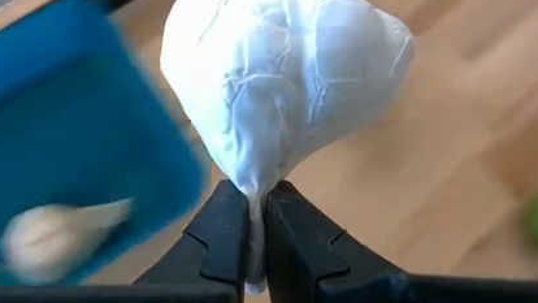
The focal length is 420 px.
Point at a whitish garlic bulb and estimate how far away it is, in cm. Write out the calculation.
Pixel: (57, 233)
Edges: (64, 206), (69, 272)
Size in the image = √((69 − 64)² + (272 − 206)²) = 66 px
Physical size ≈ 3.4 cm
Distance = focal length × physical size / size in the image = 420 × 3.4 / 66 = 21.6 cm
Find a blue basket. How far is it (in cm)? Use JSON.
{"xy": [27, 125], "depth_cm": 26.4}
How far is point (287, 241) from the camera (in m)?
0.07
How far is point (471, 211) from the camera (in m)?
0.29
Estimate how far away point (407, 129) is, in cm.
29.7
